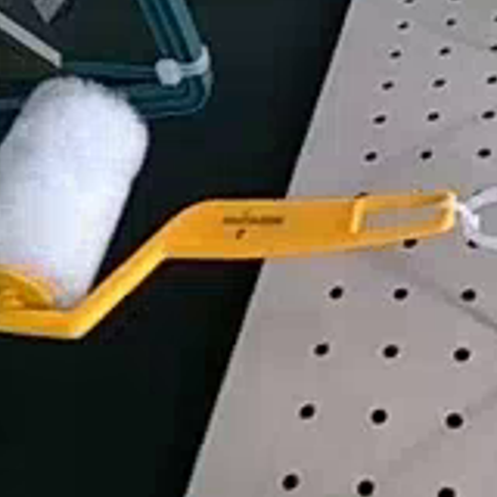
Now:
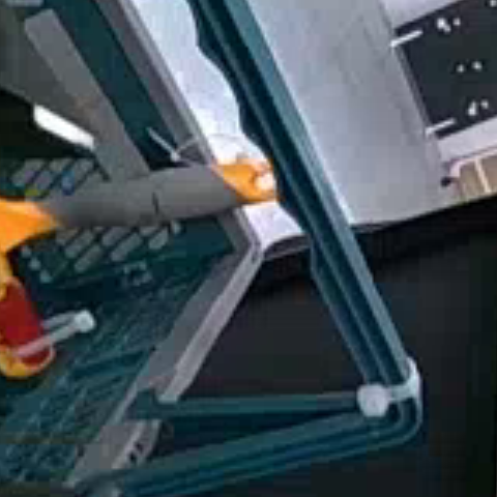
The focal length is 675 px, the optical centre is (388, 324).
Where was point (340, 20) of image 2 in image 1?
out of view
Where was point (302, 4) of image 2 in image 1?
out of view
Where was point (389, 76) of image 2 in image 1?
out of view
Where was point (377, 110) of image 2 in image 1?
out of view
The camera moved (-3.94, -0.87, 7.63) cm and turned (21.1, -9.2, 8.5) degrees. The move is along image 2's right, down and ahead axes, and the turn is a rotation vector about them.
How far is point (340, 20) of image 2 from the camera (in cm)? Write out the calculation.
In image 1: out of view, so can't triangulate
Estimated depth ~ 385.2 cm
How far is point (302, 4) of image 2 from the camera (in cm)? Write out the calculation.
In image 1: out of view, so can't triangulate
Estimated depth ~ 341.4 cm
